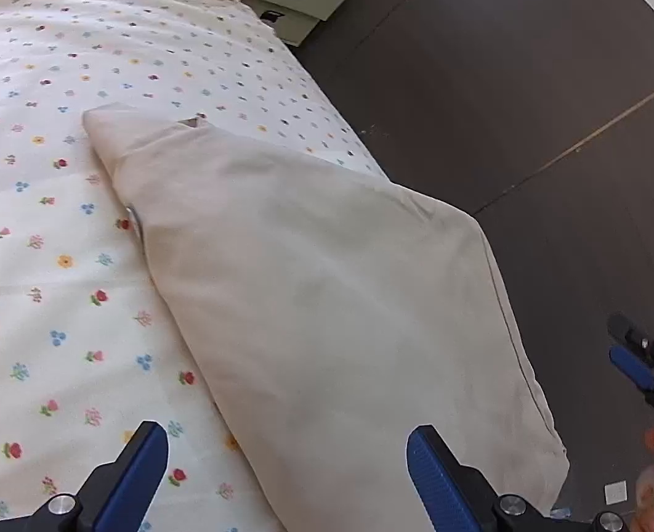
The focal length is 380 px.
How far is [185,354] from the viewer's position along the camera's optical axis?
153 millimetres

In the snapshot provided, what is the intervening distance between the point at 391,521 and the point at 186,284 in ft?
0.422

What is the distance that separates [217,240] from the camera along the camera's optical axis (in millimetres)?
148

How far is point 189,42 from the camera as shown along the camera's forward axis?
12.45 inches

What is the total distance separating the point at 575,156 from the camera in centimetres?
79.3

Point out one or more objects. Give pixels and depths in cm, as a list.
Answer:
- cream garment [318, 306]: 15.4 cm

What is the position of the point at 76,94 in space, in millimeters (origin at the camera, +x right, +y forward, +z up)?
(-169, 207, 132)

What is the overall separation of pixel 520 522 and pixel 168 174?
0.577 ft

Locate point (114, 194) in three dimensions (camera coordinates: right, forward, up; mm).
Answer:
(-111, 178, 42)

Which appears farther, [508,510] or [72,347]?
[72,347]

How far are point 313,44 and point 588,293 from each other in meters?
1.182

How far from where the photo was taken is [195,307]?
142 millimetres

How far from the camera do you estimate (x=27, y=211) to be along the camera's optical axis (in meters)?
0.141

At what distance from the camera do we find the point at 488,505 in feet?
0.217

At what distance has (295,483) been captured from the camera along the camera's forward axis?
121 mm

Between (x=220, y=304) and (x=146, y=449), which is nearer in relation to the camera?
(x=146, y=449)

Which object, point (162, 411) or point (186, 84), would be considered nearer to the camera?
point (162, 411)

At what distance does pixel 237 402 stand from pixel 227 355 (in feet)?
0.058
